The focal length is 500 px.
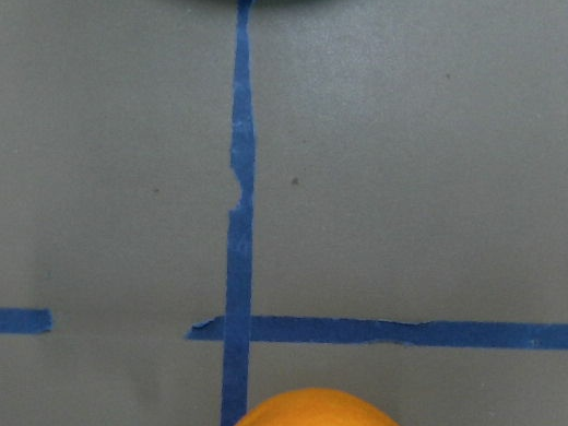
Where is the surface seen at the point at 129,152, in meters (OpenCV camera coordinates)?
(-0.062, -0.024, 0.199)

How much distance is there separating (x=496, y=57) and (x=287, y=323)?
0.135 m

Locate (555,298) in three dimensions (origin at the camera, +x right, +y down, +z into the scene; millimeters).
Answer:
(104, 33, 198)

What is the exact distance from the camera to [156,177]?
19.8 centimetres

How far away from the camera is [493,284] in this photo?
198 millimetres

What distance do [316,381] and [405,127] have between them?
0.345ft

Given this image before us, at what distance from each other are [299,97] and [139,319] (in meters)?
0.108

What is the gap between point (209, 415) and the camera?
0.190 meters

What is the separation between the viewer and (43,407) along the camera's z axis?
0.189 metres

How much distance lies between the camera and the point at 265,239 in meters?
0.197

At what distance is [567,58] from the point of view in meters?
0.207

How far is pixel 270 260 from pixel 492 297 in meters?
0.086

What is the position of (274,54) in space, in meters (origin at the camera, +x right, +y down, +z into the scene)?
(-0.004, -0.064, 0.204)

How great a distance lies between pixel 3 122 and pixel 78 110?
0.030m

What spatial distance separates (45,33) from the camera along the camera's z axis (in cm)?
20.3

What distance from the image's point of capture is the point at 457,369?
0.194 metres

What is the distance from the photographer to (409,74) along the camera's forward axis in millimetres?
205
